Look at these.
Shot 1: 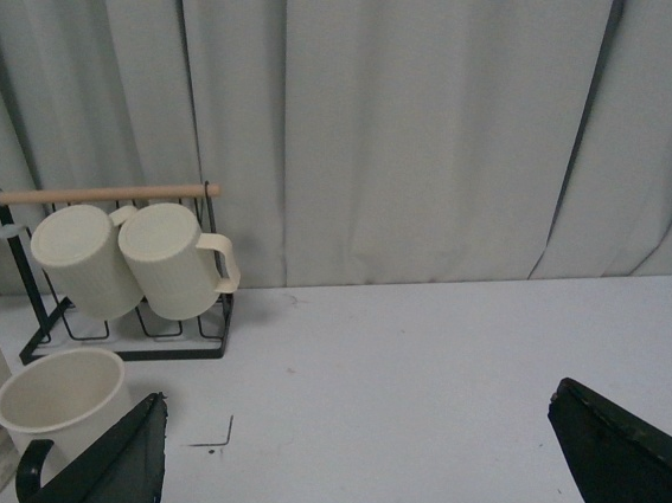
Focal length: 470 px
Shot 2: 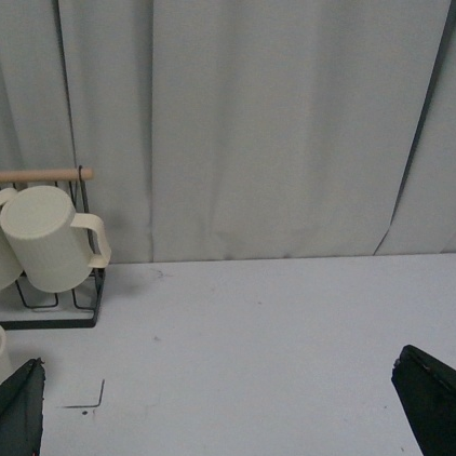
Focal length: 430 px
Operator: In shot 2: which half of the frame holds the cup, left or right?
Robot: left
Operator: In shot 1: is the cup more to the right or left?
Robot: left
